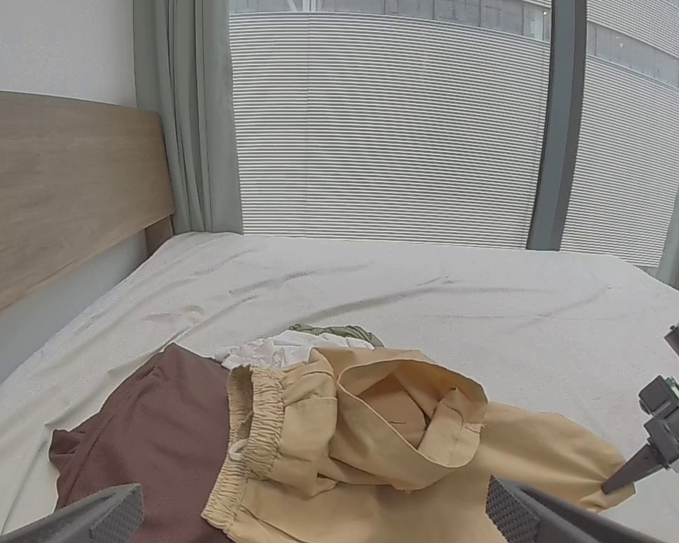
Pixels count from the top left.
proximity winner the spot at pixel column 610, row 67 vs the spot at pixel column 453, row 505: spot at pixel column 453, row 505
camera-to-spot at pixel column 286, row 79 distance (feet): 4
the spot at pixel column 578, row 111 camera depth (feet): 4
